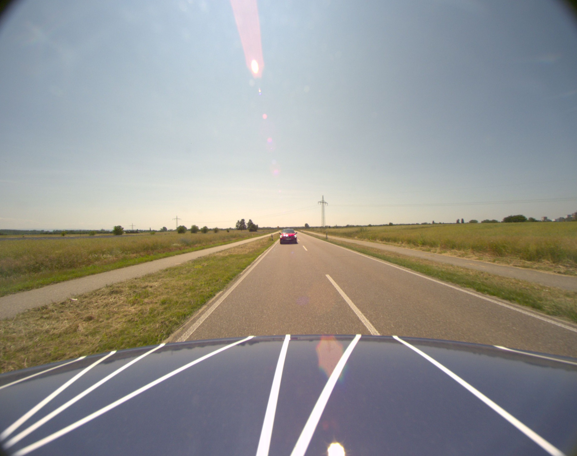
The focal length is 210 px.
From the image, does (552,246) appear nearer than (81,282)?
No

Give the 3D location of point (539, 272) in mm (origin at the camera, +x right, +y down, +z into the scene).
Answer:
(10136, 1798, 8410)

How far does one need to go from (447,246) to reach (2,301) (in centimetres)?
2205

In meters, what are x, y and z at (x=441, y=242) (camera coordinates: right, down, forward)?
(11.72, 1.14, 15.97)

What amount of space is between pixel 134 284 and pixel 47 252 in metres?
7.70

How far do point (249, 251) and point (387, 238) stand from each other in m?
16.8

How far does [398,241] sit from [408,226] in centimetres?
2893

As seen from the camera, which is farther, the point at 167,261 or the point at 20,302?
the point at 167,261

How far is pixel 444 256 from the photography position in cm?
1338

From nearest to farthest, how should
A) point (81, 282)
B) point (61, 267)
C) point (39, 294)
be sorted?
point (39, 294) → point (81, 282) → point (61, 267)

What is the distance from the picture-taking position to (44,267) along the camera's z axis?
1002 centimetres

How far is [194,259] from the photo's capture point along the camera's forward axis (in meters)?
13.8

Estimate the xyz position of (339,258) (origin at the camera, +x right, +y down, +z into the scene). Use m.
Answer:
(2.80, 1.69, 11.32)

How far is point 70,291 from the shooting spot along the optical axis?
7140 millimetres

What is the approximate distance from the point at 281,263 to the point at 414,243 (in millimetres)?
14981

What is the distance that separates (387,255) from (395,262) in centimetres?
385

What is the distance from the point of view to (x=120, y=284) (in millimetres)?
7885

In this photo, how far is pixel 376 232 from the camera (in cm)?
3326

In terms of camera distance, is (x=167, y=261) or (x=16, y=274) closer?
(x=16, y=274)

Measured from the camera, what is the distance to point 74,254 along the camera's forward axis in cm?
1094

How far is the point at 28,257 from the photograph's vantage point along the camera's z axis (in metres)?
10.3

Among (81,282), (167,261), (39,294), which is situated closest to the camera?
(39,294)

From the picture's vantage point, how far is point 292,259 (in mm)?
11325
